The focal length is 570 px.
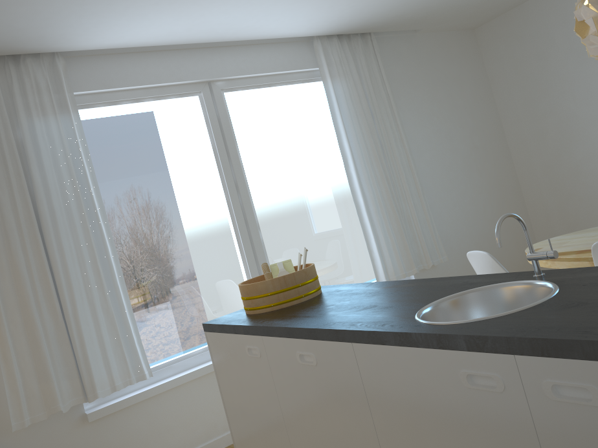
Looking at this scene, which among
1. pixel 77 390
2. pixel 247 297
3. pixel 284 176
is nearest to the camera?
pixel 247 297

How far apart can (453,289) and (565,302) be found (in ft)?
1.78

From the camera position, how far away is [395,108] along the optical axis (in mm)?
4933

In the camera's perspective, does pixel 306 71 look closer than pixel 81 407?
No

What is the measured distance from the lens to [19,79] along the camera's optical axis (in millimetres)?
3427

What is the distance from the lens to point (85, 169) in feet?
11.6

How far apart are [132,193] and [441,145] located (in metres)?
2.88

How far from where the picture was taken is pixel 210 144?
416cm

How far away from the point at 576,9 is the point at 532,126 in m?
2.63

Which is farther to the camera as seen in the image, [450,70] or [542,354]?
[450,70]

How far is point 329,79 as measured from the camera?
4.61 m

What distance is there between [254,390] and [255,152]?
2.26m

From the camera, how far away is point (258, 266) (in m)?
4.23

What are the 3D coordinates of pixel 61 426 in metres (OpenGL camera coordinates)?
(-1.35, -1.15, -3.37)

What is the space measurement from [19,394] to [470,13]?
463 centimetres

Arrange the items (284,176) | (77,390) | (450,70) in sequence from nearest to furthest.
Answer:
(77,390) → (284,176) → (450,70)

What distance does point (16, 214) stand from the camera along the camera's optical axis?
10.9ft

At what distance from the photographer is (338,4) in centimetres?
396

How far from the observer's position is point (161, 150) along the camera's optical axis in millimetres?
3967

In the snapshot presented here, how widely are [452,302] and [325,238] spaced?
2772mm

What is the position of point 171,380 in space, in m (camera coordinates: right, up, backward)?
(-0.80, -0.98, -3.67)

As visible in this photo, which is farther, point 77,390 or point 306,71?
point 306,71

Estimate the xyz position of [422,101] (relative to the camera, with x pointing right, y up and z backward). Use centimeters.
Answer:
(114, 113, -522)
